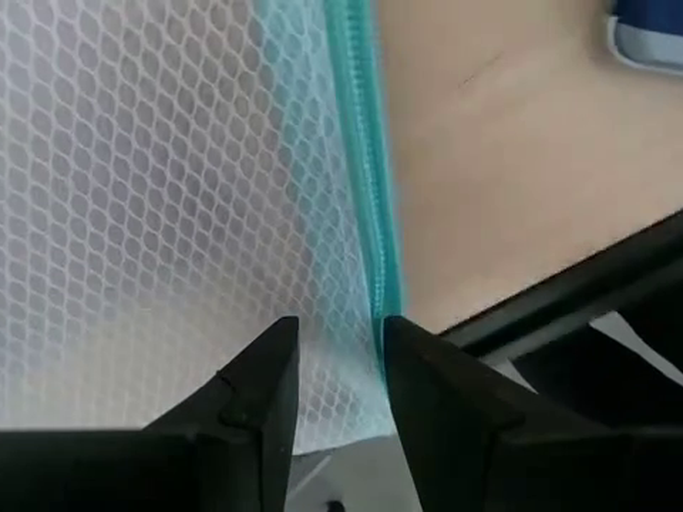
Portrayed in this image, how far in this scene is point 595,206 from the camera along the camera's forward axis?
0.365ft

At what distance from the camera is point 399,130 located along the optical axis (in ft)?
0.309

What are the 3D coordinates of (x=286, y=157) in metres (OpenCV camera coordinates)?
(-0.012, -0.021, 0.097)

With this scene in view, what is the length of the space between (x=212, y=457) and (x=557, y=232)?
10.1 cm

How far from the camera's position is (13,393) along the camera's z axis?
0.110 metres

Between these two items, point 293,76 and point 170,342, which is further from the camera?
point 170,342

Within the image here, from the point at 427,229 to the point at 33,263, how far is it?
3.51 inches

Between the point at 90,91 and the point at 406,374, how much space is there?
8.0 centimetres

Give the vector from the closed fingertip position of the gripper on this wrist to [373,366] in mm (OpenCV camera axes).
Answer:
(8, 10, 16)

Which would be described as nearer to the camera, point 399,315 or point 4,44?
point 4,44

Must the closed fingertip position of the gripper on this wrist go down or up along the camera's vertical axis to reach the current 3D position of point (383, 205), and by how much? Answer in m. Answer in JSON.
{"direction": "up", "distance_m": 0.031}

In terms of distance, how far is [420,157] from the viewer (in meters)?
0.098

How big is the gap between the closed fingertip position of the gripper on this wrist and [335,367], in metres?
0.017

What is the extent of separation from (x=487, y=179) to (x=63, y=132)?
8.8 cm

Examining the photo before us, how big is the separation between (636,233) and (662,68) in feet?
0.130

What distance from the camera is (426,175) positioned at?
3.95 inches

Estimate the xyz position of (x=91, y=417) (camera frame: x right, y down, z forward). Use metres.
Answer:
(-0.067, 0.043, 0.118)

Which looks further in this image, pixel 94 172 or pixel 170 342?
pixel 170 342

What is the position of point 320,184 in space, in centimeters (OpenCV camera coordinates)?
(-0.5, -1.6, 10.1)

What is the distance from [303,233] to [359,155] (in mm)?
22

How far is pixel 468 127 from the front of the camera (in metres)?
0.096

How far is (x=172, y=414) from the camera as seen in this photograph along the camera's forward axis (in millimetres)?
60

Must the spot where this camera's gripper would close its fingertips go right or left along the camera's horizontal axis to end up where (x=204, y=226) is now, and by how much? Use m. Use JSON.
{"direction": "left", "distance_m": 0.031}

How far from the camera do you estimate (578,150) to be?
0.103 m

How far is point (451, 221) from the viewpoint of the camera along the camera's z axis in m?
0.107
